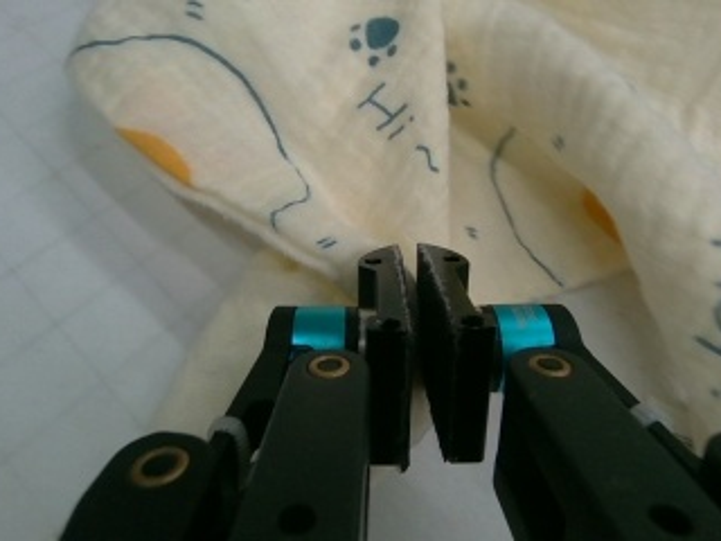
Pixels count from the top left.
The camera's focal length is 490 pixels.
Is the fabric at [422, 125] more than 2.5 inches from where the picture was taken?
A. No B. Yes
B. Yes
Estimate the distance between the camera and the surface at [582, 240].
A. 5.3 inches B. 2.9 inches
A. 5.3 inches
closer to camera: the surface at [86, 359] or the surface at [512, 474]?
A. the surface at [512, 474] B. the surface at [86, 359]
A. the surface at [512, 474]
Distance of the surface at [492, 278] from the lens?
A. 5.0 inches B. 45.2 inches C. 21.7 inches D. 10.4 inches
A. 5.0 inches
